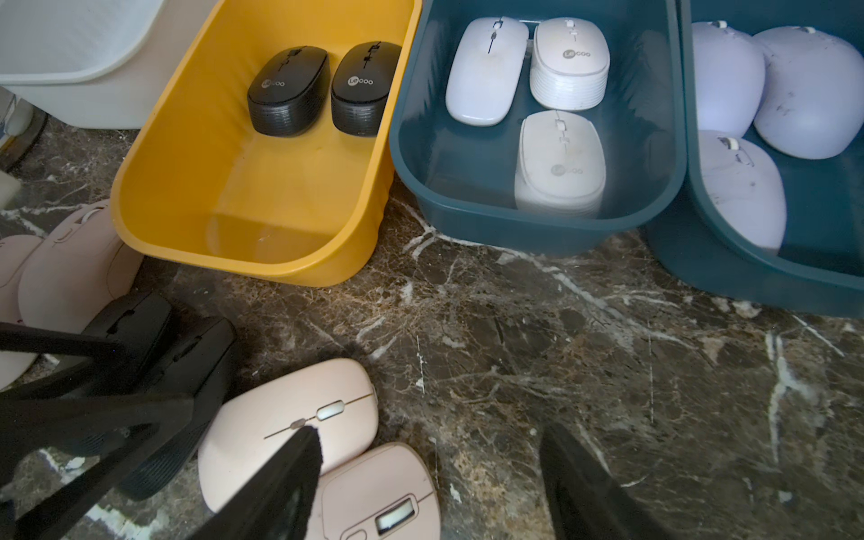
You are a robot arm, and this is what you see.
what's the side-to-side gap from the fingers to the yellow box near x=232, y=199
A) 0.167 meters left B) 0.167 meters right
-> A
left or right to line up w/ the black mouse near x=367, y=66?
A) right B) left
-> B
Is the black mouse near x=367, y=66 higher or lower than the gripper's aim point in the wrist camera, and by what distance?
A) 0.115 meters down B) 0.115 meters up
-> B
If the gripper moves 0.1 meters in the direction it points, is it still short of the black mouse near x=367, y=66, or not?
A) Yes B) No
-> A
